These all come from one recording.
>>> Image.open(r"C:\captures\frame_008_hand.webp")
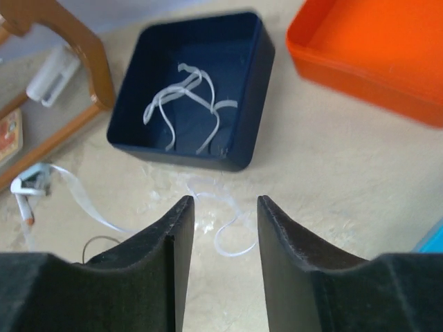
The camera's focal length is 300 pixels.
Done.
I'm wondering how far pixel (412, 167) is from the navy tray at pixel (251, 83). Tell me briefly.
Around 18.1 centimetres.
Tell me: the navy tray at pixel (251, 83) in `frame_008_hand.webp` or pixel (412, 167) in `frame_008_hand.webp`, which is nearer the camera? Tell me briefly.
Looks like pixel (412, 167) in `frame_008_hand.webp`.
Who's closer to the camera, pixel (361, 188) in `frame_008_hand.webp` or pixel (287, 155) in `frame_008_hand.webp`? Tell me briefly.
Pixel (361, 188) in `frame_008_hand.webp` is the nearer one.
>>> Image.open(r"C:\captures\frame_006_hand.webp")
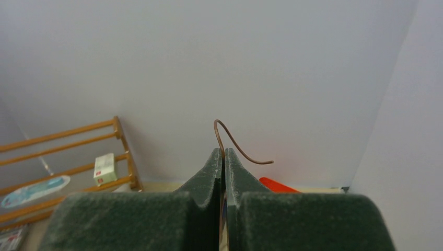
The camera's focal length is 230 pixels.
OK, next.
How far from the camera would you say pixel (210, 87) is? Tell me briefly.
65.0 centimetres or so.
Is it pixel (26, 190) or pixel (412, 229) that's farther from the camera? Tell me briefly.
Pixel (26, 190) lies farther out.
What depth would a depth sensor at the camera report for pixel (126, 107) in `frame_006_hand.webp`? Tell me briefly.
The depth is 70.8 centimetres.
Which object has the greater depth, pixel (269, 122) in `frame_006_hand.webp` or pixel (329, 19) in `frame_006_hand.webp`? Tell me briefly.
That would be pixel (269, 122) in `frame_006_hand.webp`.
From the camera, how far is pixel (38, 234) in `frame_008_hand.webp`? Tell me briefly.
I'd say 48.3 centimetres.
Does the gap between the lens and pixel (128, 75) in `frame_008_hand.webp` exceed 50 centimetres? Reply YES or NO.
NO
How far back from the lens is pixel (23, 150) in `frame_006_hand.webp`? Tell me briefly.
Depth: 64.3 centimetres.
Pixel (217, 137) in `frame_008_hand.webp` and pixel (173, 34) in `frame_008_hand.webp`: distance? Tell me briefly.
I get 17.1 centimetres.
